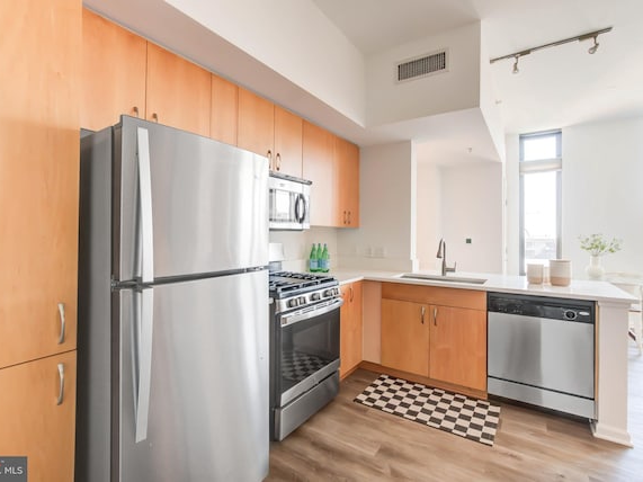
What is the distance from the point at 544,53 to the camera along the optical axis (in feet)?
10.1

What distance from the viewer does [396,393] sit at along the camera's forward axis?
2.69 m

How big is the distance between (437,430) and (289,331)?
48.3 inches

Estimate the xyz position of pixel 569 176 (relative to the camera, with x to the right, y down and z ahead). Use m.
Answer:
(4.01, -1.05, 5.26)

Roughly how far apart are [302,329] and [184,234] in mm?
1189

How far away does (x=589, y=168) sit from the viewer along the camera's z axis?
513 centimetres

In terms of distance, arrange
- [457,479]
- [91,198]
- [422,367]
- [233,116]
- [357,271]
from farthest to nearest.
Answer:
[357,271] → [422,367] → [233,116] → [457,479] → [91,198]

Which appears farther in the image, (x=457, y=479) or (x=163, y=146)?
(x=457, y=479)

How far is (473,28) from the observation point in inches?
99.4

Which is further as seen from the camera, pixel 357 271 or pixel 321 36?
pixel 357 271

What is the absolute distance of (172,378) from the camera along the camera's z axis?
47.3 inches

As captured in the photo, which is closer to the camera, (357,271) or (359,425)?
(359,425)

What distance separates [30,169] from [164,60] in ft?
3.42

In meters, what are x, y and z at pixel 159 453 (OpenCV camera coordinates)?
(-0.61, 0.80, 1.15)

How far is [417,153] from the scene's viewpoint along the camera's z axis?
4198 millimetres

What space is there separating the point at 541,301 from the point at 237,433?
229 centimetres

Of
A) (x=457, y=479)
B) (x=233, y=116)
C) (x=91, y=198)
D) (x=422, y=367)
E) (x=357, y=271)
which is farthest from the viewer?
(x=357, y=271)

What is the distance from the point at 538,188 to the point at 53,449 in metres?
6.70

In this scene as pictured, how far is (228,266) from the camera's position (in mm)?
1447

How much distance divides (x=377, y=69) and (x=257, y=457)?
3.18m

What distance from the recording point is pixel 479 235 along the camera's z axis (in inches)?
200

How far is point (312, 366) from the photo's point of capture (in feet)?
7.44

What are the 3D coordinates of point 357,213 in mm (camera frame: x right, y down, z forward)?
(414, -322, 3689)
